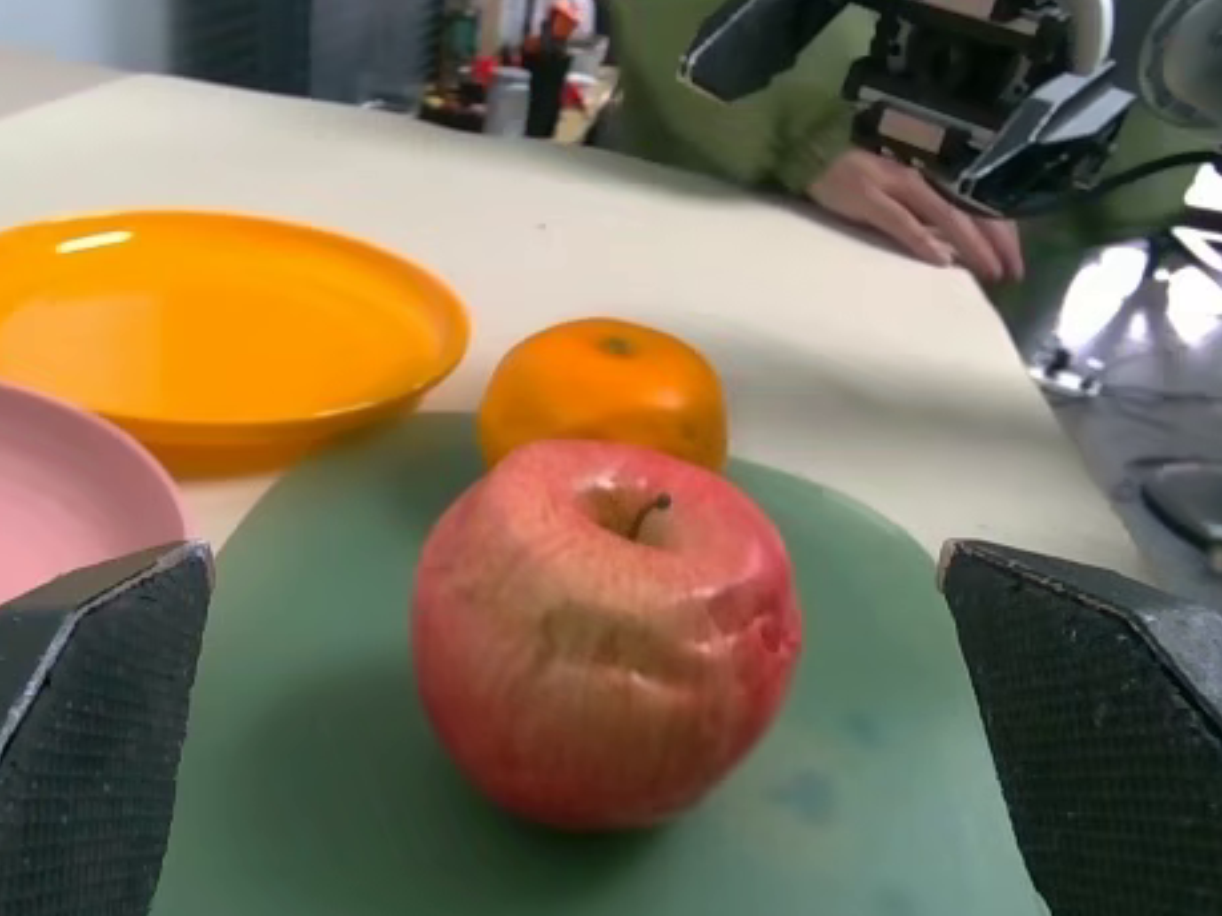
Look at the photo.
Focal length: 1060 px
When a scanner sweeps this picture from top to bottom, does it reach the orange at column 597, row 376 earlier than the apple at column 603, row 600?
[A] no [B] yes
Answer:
B
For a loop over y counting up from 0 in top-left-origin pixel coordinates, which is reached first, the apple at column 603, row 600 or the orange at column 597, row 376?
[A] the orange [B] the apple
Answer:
A
